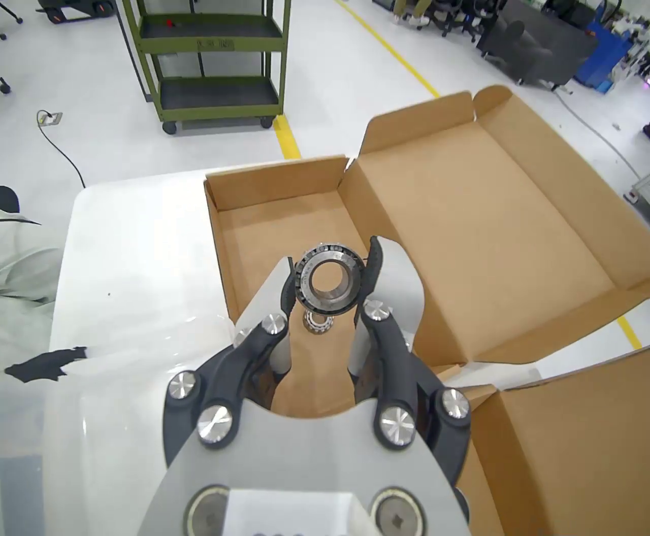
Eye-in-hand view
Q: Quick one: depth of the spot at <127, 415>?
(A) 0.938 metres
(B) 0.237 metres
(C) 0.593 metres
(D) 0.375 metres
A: (B) 0.237 metres
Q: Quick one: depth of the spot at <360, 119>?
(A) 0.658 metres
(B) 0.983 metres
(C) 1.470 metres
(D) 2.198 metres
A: (C) 1.470 metres
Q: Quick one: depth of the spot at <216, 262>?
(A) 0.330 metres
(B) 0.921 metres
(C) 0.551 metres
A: (A) 0.330 metres
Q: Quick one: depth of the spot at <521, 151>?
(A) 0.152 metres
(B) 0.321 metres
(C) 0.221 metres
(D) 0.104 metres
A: (B) 0.321 metres
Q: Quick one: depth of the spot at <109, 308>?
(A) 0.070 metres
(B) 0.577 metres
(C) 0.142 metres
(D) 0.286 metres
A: (D) 0.286 metres
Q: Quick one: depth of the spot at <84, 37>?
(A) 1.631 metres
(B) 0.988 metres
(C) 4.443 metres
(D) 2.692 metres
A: (A) 1.631 metres
